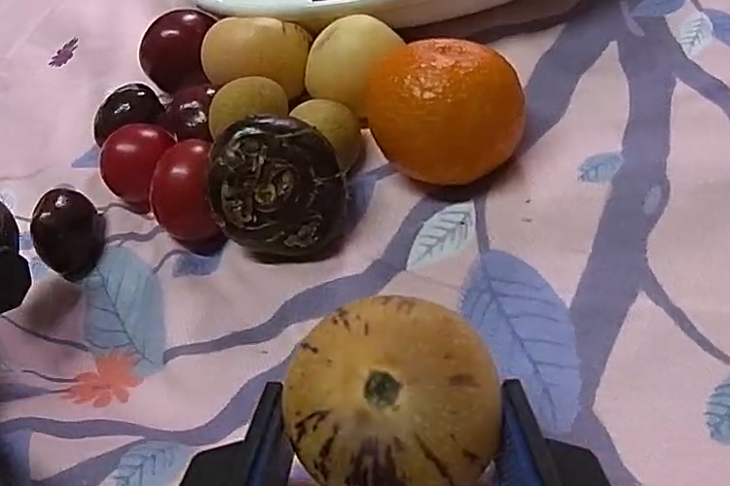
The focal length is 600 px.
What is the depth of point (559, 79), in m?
0.202
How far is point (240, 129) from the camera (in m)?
0.166
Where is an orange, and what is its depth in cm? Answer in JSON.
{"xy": [444, 101], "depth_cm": 16.1}
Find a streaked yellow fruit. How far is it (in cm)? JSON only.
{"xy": [390, 386], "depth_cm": 10.0}
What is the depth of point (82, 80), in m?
0.301
